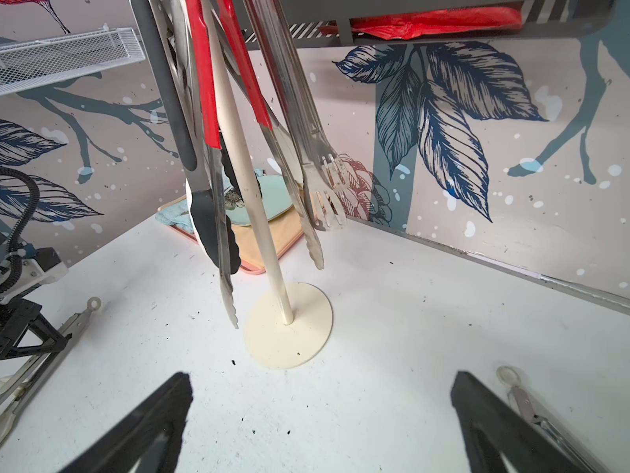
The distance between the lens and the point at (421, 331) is 37.8 cm.
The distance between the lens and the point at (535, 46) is 31.7 cm.
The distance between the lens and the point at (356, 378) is 34.6 cm.
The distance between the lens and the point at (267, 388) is 35.5 cm.
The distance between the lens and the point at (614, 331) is 34.0 cm.
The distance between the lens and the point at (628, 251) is 36.7 cm.
